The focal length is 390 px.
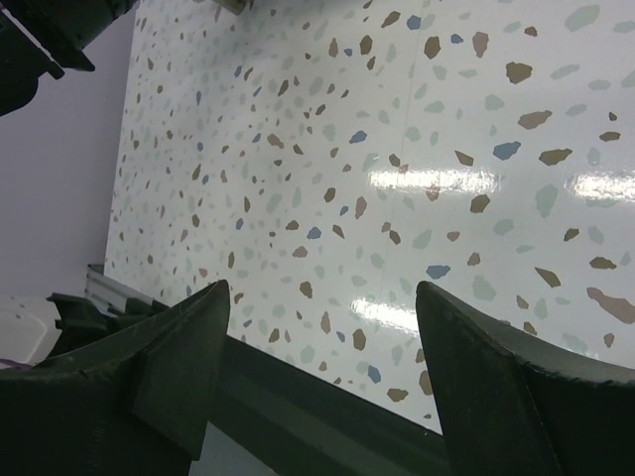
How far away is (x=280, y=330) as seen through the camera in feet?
1.362

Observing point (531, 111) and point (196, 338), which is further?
point (531, 111)

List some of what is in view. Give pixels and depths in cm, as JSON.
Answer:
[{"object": "black rail", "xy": [327, 398], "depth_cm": 36.6}]

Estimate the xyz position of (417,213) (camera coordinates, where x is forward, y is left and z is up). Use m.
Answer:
(0.322, -0.076, 0.025)

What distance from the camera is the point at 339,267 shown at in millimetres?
369

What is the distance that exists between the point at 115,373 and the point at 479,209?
272 millimetres

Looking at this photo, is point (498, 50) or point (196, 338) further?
point (498, 50)

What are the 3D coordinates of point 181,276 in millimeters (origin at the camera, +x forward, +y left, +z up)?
(547, 203, -45)

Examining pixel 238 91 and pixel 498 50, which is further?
pixel 238 91

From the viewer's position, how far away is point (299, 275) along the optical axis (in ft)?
1.320

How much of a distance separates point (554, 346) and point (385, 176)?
10.68 inches

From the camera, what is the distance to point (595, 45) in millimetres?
248

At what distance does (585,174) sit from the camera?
0.247 m

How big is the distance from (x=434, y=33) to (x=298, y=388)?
0.348 metres

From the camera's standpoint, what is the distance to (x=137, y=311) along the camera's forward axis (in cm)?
60.1

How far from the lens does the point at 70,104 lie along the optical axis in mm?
683

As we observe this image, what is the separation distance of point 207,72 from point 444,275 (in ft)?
1.414

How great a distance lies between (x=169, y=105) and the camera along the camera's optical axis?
1.962ft
